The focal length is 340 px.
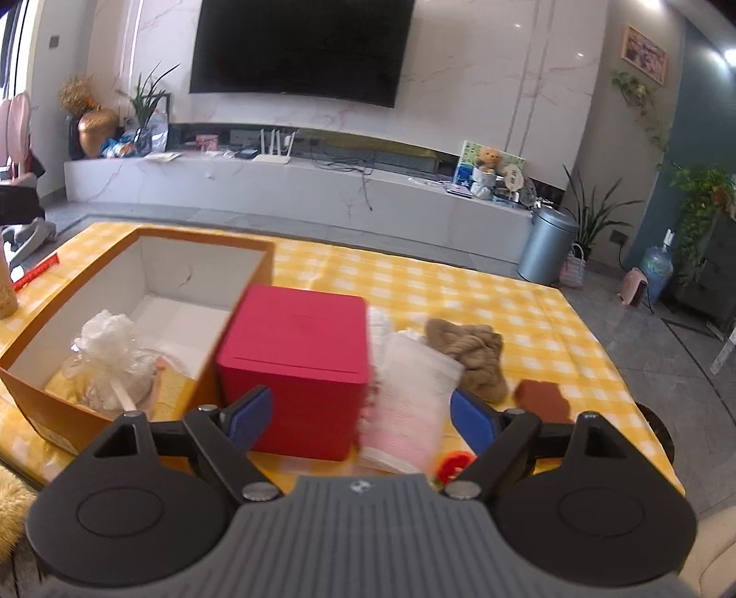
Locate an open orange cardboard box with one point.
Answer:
(255, 265)

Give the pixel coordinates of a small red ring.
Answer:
(453, 462)

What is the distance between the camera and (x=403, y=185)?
5.301ft

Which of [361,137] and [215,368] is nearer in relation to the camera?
[215,368]

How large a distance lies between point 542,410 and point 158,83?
92.65 inches

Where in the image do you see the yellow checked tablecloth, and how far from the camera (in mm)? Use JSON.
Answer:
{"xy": [460, 295], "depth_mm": 601}

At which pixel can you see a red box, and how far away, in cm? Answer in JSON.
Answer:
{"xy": [299, 359], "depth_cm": 25.2}

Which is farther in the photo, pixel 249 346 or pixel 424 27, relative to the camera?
pixel 424 27

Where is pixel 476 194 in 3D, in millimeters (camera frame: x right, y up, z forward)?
(617, 621, 1718)

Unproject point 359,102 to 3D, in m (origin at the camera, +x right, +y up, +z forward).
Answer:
(-0.011, 1.050, 1.527)

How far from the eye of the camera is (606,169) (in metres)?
1.664

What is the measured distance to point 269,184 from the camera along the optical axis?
64.46 inches

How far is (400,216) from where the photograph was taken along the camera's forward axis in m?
1.709

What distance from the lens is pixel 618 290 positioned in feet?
6.146

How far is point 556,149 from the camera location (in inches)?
64.57

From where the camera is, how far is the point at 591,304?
1.605 meters

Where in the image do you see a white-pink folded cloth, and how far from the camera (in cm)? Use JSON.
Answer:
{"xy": [410, 391], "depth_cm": 33.5}

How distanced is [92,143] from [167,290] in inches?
79.02

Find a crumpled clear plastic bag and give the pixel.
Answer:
(113,354)

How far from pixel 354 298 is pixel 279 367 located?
11.5cm

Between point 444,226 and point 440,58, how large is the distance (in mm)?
932

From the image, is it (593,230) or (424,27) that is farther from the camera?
(593,230)

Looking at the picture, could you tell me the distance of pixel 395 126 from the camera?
1.668m
